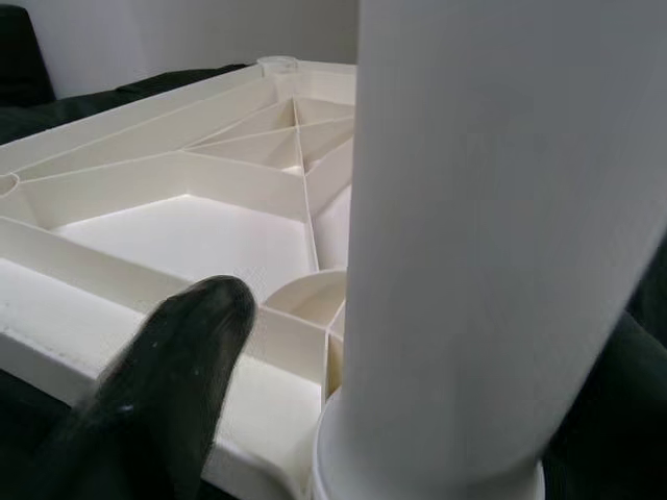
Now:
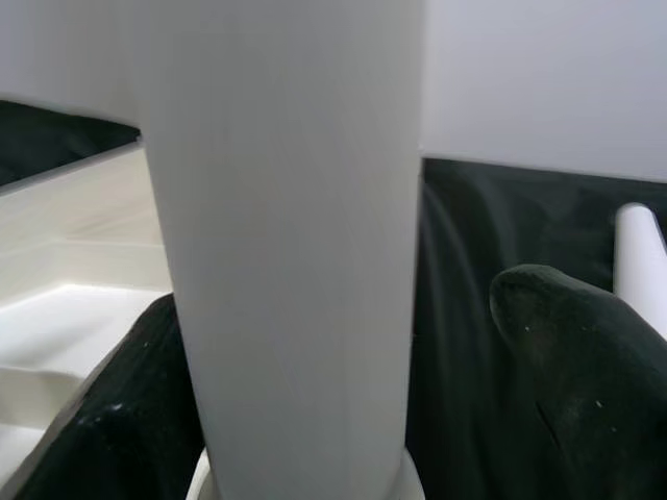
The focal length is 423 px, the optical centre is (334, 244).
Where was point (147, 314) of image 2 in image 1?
on the gripper
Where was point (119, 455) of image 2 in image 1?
on the gripper
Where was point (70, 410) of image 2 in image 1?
on the gripper
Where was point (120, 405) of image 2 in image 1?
on the gripper
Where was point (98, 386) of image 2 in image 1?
on the gripper
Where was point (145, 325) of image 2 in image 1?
on the gripper
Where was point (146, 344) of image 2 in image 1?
on the gripper
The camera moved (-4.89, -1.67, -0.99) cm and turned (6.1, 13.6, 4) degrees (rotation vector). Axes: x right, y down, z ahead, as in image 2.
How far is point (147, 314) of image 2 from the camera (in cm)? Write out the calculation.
In image 1: it moves with the camera, so can't triangulate
Estimated depth ≈ 7.4 cm
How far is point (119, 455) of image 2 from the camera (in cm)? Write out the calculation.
In image 1: it moves with the camera, so can't triangulate
Estimated depth ≈ 5.6 cm
